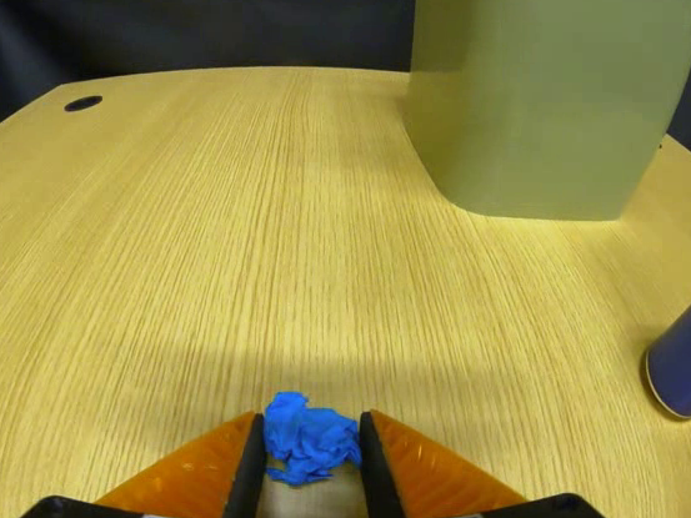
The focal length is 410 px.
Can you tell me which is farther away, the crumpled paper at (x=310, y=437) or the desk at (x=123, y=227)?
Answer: the desk
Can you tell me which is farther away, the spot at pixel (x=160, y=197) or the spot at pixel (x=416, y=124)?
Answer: the spot at pixel (x=416, y=124)
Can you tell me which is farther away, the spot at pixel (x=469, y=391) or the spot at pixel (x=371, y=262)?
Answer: the spot at pixel (x=371, y=262)
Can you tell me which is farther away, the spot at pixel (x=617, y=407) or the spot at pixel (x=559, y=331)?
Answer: the spot at pixel (x=559, y=331)
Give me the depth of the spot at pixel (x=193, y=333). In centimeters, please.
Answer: roughly 16.2 centimetres
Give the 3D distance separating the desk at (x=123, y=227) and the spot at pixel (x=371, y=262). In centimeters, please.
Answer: roughly 14.6 centimetres
